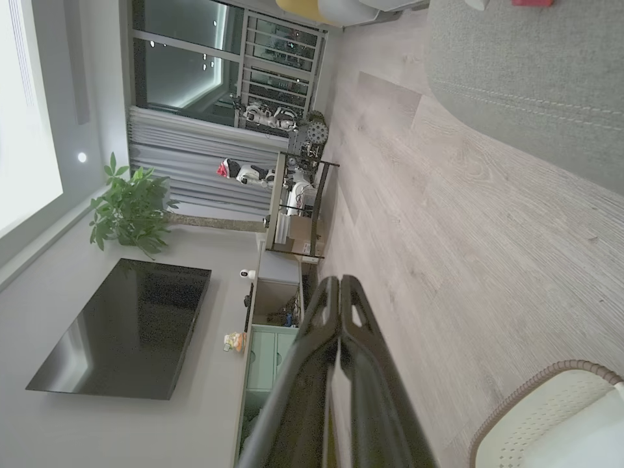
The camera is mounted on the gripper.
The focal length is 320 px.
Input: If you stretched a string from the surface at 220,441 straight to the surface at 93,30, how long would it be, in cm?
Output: approximately 378 centimetres
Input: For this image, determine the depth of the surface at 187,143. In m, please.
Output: approximately 3.74 metres
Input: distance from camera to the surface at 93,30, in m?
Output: approximately 3.24 metres
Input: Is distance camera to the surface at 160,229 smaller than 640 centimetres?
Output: yes
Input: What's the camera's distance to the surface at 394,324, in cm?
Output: approximately 115 centimetres
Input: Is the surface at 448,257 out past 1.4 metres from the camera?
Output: no
